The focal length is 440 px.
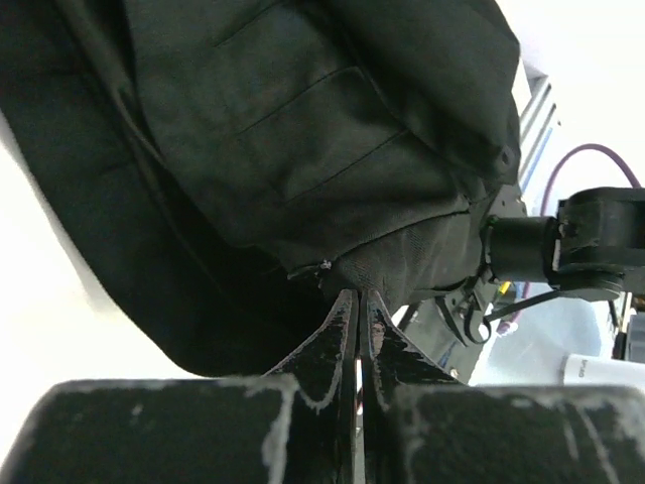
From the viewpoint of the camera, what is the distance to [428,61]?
0.677 ft

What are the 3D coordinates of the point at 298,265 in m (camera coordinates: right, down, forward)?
(-0.010, 0.010, 0.192)

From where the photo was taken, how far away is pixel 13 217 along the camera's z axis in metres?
0.17

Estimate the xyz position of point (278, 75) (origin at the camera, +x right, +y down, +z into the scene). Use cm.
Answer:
(-2.0, -7.7, 20.5)

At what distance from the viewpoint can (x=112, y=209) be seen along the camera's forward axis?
7.33 inches

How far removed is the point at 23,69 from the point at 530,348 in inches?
20.93

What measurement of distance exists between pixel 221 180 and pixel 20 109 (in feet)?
0.24

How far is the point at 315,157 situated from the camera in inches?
8.13

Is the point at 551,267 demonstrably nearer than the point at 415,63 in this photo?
No

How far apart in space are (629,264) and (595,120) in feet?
1.24

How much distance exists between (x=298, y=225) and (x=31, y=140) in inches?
4.14

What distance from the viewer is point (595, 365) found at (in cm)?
57.6

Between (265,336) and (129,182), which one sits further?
(265,336)

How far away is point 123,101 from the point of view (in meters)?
0.18

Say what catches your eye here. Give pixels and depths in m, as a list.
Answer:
- dark fabric [314, 151]: 0.207 m

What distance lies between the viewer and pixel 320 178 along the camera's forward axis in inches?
8.12

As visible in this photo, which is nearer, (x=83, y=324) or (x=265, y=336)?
(x=83, y=324)

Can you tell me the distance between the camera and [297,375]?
0.08 m
